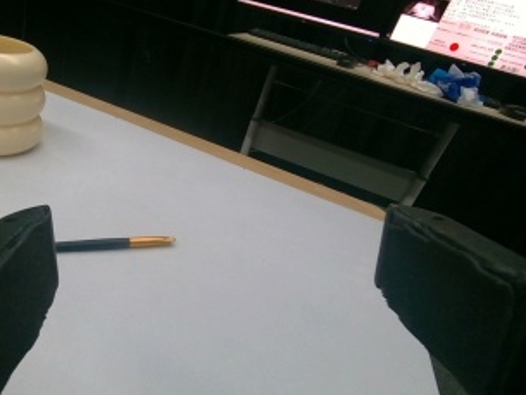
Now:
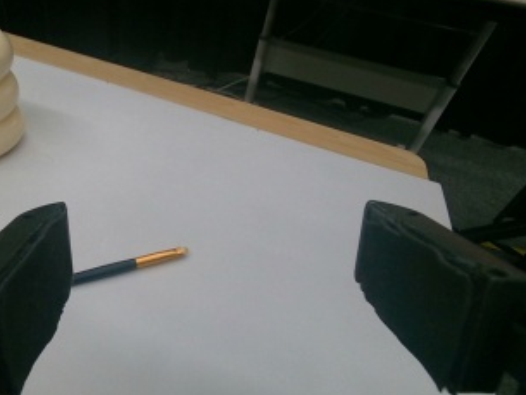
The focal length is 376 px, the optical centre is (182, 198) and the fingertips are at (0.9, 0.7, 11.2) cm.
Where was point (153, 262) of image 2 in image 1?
[145, 244]
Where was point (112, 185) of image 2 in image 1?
[114, 186]
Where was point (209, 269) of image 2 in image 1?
[194, 258]
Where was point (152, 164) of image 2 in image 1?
[150, 178]
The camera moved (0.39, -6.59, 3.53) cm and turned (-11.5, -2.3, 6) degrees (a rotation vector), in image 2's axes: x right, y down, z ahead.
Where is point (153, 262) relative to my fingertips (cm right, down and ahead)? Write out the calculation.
Match in image 1: (145, 244)
Lens distortion: small
Corrected for the turn = (145, 244) rotated by (11.5, 2.3, -6) degrees = (161, 171)
Parallax in y = 171 - 262 = -91 px
Pixels from centre = 171 - 198 = -27 px
Depth = (focal length * move down - pixels from centre * move ahead) / parallax = (376 * (-6.59) - (-27) * 3.53) / (-91) = (-2477.84 - (-95.31)) / (-91) = -2382.53 / (-91) = 26.2 cm
Right of the camera = (x - centre x) * depth / focal length = (153 - 182) * 26.2 / 376 = -2.0 cm
Down from the camera = (y - centre y) * depth / focal length = (262 - 198) * 26.2 / 376 = 4.5 cm
Offset = (right, down, depth) - fingertips = (-2.0, 4.5, 26.2) - (0.9, 0.7, 11.2) = (-2.9, 3.8, 15.0) cm
Between the fingers? no
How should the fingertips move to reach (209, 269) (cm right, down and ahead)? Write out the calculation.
Match in image 1: (194, 258)
Lens distortion: small
Corrected for the turn = (194, 258) rotated by (11.5, 2.3, -6) degrees = (211, 180)
Parallax in y = 180 - 269 = -89 px
Pixels from centre = 180 - 198 = -18 px
Depth = (focal length * move down - pixels from centre * move ahead) / parallax = (376 * (-6.59) - (-18) * 3.53) / (-89) = (-2477.84 - (-63.54)) / (-89) = -2414.3 / (-89) = 27.1 cm
Right of the camera = (x - centre x) * depth / focal length = (209 - 182) * 27.1 / 376 = 1.9 cm
Down from the camera = (y - centre y) * depth / focal length = (269 - 198) * 27.1 / 376 = 5.1 cm
Offset = (right, down, depth) - fingertips = (1.9, 5.1, 27.1) - (0.9, 0.7, 11.2) = (1.0, 4.4, 15.9) cm
Between the fingers? no
